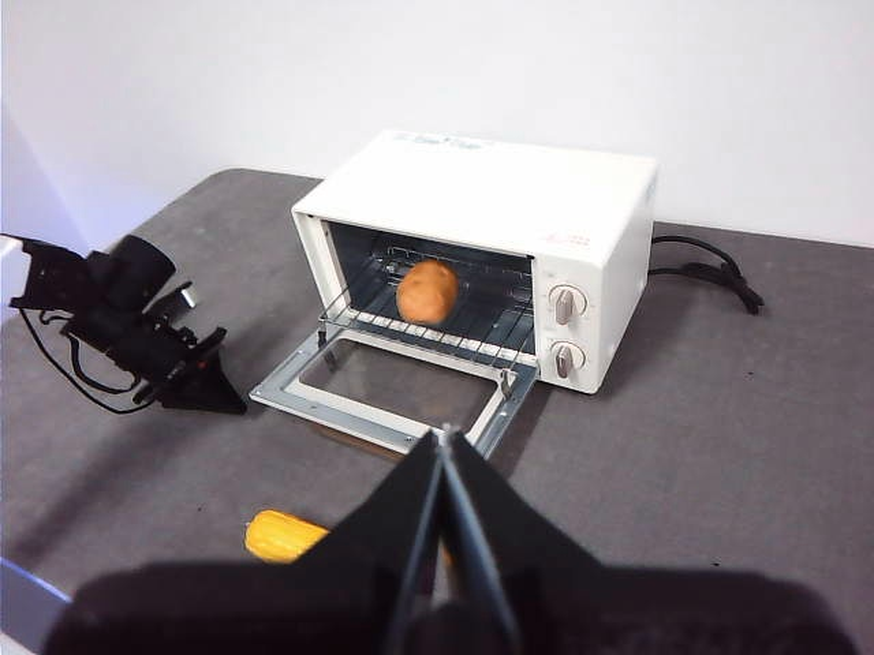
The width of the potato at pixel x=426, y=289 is 7 centimetres.
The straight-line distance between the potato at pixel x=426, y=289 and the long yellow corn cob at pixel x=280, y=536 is 29 centimetres.
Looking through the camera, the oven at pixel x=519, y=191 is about 66 centimetres away.
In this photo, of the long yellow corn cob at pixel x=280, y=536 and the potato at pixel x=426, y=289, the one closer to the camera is the long yellow corn cob.
